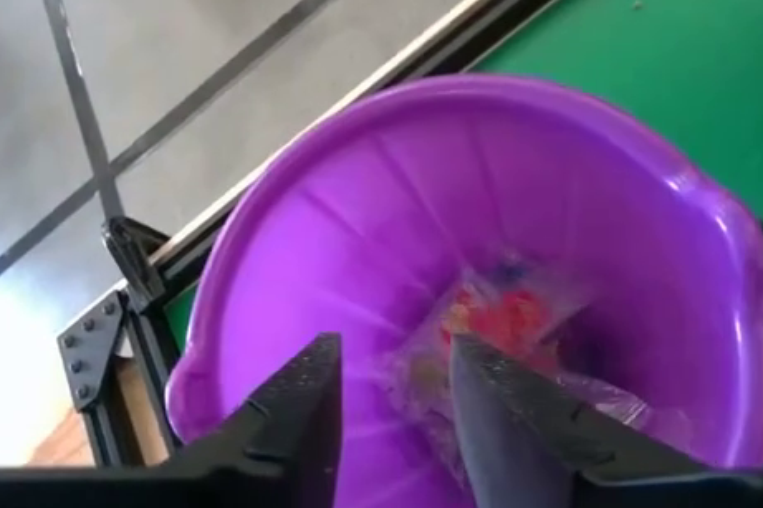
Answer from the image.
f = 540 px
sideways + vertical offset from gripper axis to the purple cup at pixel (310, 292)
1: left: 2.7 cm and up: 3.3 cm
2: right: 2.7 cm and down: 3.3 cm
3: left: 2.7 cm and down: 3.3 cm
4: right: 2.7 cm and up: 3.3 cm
3
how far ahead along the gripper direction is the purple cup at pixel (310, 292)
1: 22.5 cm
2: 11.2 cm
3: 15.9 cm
2
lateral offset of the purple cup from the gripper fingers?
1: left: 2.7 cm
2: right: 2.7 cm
1
